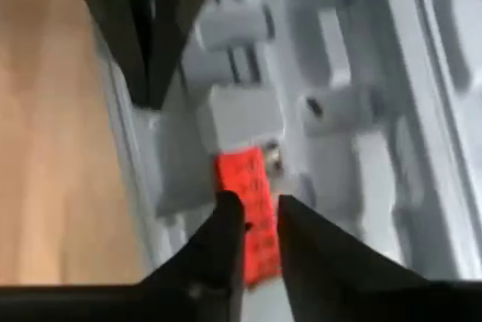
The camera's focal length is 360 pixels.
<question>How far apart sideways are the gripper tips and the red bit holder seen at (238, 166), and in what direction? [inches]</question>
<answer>Left 0.3 in</answer>
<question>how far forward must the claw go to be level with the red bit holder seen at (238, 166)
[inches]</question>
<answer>Roughly 1.5 in</answer>
